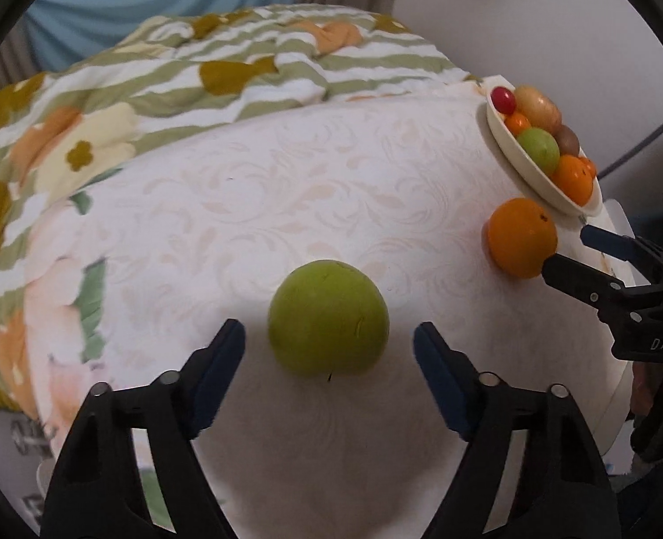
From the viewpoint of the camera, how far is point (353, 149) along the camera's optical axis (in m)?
0.19

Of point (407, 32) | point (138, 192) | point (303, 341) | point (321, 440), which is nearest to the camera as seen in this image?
point (303, 341)

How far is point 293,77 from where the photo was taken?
1.291ft

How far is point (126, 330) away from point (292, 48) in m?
0.62

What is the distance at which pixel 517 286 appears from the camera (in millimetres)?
172

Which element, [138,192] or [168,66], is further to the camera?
[168,66]

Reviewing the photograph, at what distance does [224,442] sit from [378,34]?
101.5 cm

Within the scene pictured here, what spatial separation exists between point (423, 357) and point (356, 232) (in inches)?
3.60

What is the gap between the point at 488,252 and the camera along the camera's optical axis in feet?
0.58

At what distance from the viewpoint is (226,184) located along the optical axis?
165 mm

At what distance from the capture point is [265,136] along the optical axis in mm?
184

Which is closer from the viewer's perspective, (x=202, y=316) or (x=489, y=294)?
(x=202, y=316)

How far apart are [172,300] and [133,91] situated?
61.7cm

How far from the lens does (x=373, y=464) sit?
121mm

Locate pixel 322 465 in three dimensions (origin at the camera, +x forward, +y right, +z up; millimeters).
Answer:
(118, -5, -106)

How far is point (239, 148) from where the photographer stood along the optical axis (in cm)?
17.7

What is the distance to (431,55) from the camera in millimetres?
601

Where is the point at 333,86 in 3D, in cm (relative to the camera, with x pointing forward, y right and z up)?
(50.2, 0.4, 40.4)

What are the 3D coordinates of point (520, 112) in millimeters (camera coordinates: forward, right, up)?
(214, 218, 175)

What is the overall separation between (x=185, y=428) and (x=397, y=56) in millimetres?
864

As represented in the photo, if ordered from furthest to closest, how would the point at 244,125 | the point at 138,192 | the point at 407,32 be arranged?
the point at 407,32 > the point at 244,125 > the point at 138,192

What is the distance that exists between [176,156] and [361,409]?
0.21 meters
